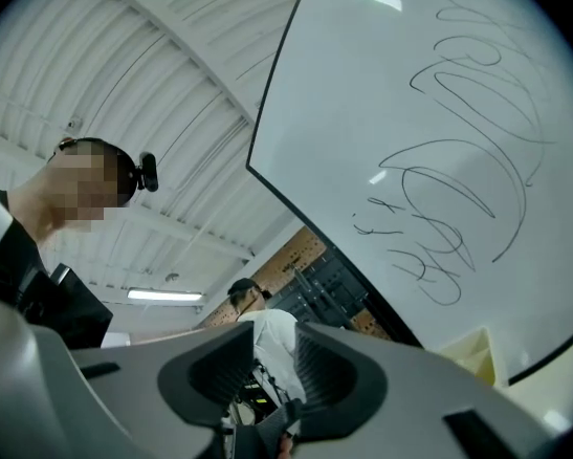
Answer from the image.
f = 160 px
- Give an estimate of the distance between the spot at (359,204) and the spot at (366,253). Answer in m.
= 0.09
- Estimate, in the real 3D scene, the distance from the spot at (168,235) to the spot at (347,170). Answer in m.
= 2.22
- Tell me which of the spot at (366,253) and the spot at (320,281) is more distant from the lens.
= spot at (320,281)
- Between the spot at (221,132) and the spot at (320,281), what's the distance? Answer in m.
= 1.85
- What is the distance between the camera and the spot at (210,198)? Answer in m.
= 1.85
